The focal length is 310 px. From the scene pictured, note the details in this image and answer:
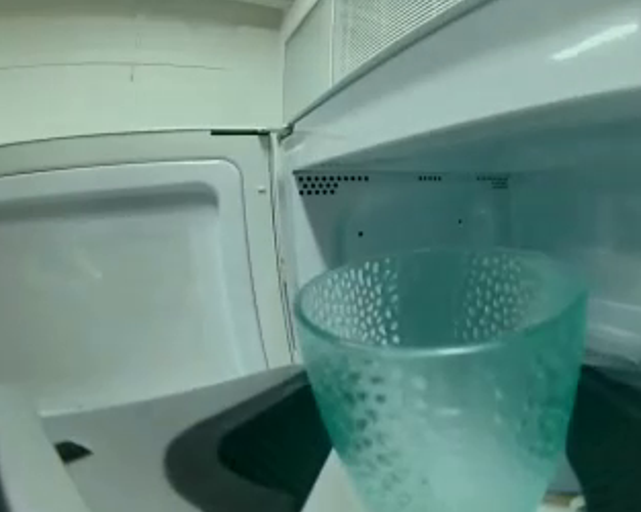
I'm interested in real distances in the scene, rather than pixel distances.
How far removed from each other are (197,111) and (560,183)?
2.985m

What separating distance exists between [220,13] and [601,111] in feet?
11.397

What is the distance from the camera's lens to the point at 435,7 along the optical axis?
89.3 centimetres

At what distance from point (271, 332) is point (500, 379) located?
21.5cm

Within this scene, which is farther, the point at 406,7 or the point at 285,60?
the point at 285,60

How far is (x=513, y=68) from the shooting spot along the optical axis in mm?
51

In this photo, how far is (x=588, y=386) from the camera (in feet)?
0.183

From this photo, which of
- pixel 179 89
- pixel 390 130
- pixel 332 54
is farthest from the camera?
pixel 179 89

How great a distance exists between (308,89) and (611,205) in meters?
2.265

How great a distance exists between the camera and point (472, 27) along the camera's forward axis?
59mm

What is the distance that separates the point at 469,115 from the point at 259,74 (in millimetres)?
3165

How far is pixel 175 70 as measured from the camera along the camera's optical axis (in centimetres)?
254.5

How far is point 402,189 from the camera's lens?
0.271m

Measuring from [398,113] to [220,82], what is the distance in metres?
3.095

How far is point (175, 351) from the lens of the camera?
9.73 inches

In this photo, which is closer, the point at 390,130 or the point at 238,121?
the point at 390,130

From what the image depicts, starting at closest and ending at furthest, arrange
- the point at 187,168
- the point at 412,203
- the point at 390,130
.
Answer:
the point at 390,130, the point at 187,168, the point at 412,203

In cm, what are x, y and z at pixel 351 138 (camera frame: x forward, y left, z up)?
(13.3, -1.1, 5.2)

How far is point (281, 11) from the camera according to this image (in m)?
2.631

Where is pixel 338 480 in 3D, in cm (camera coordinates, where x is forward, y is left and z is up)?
(21.7, -0.2, -16.7)

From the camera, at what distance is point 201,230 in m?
0.237

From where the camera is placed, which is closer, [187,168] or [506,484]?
[506,484]

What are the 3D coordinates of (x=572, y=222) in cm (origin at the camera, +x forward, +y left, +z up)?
(25.2, -26.2, 3.1)
